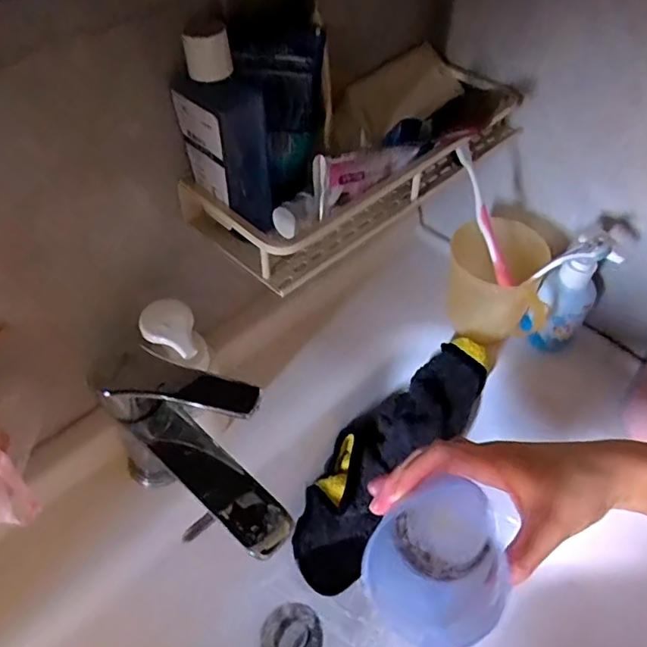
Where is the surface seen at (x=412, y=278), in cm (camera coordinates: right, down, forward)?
(10.4, -5.3, 65.2)

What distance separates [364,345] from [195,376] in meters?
0.263

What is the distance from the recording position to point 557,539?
349mm

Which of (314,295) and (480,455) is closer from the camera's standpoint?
(480,455)

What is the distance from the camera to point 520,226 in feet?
1.755

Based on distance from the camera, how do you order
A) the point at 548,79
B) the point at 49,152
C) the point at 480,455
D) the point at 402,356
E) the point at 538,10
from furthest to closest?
the point at 402,356 > the point at 49,152 > the point at 548,79 > the point at 538,10 > the point at 480,455

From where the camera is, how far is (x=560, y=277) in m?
0.508

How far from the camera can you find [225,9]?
33.1 centimetres

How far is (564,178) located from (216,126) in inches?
13.11

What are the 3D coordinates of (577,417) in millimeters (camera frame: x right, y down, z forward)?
(254, 94, 557)

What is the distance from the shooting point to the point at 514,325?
516 millimetres

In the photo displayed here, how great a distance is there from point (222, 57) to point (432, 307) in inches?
14.26

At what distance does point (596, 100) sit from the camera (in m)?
0.451

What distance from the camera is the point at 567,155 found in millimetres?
500

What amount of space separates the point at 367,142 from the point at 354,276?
0.185 meters

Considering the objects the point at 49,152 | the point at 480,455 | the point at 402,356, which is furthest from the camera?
the point at 402,356

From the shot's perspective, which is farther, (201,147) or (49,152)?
(49,152)

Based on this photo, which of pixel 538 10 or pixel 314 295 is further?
pixel 314 295

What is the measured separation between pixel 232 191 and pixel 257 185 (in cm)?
2.5

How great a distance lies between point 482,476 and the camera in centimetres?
36.2

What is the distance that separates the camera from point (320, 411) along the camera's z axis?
0.593 meters

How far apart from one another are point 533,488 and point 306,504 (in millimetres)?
285

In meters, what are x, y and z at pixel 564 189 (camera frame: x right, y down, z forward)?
(0.224, -0.125, 0.517)
